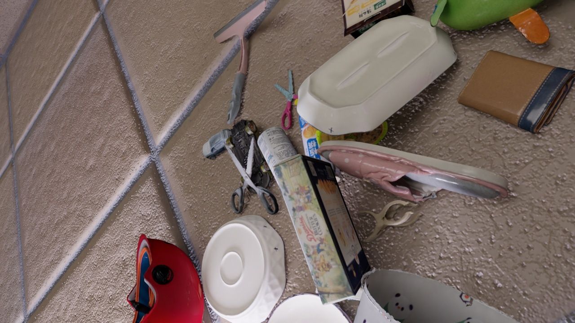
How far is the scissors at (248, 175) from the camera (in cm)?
79.5
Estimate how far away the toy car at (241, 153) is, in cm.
83.1
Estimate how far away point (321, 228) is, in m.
0.550
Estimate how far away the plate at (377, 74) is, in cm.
61.9
